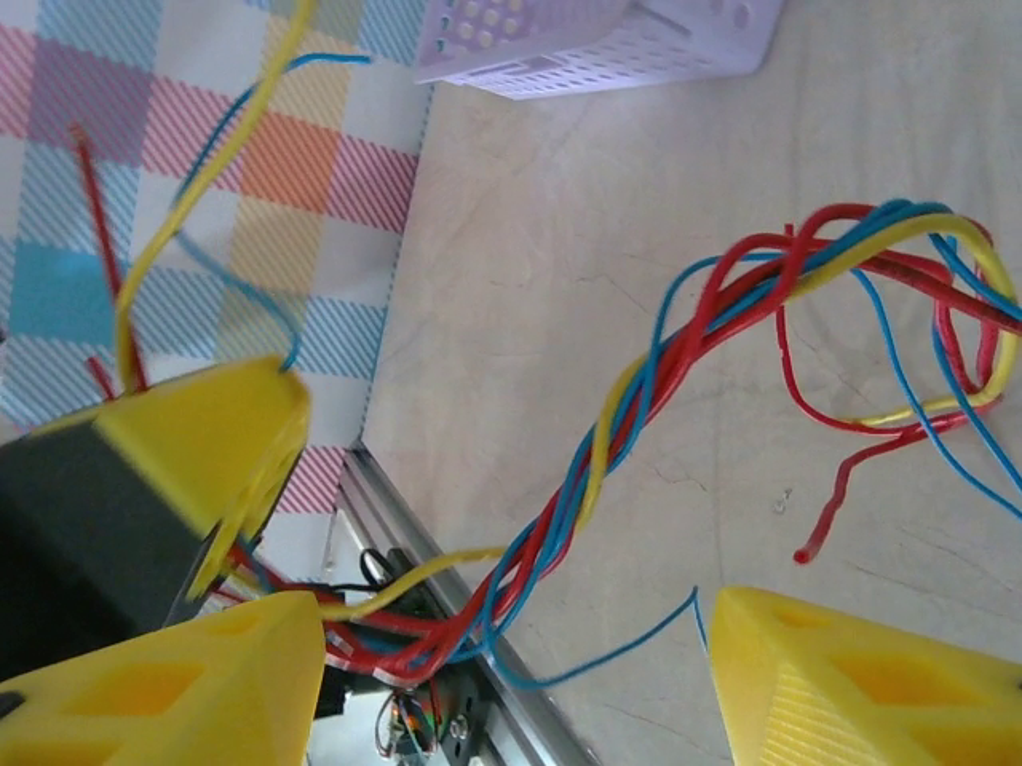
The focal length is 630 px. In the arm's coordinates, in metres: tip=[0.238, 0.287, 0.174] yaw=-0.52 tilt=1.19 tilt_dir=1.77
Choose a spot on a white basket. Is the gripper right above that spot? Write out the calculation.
White basket: at (516, 48)
Where the gripper would land: (1015, 600)
Error right in the image ≈ -0.113 m
Error up in the image ≈ 0.250 m
Image right, in the arm's axes = (cos(yaw), sin(yaw)) = (cos(-0.52), sin(-0.52)) = (0.868, -0.497)
Image up, in the arm's axes = (-sin(yaw), cos(yaw)) = (0.497, 0.868)
Move = error right × image right + error up × image up = -0.113 × (0.868, -0.497) + 0.250 × (0.497, 0.868) = (0.026, 0.273) m
New position = tip + move = (0.238, 0.287) + (0.026, 0.273) = (0.264, 0.560) m
Distance to move = √(0.026² + 0.273²) = 0.274 m
Lined up (within 0.02 m)? 0.274 ≥ 0.02, so no
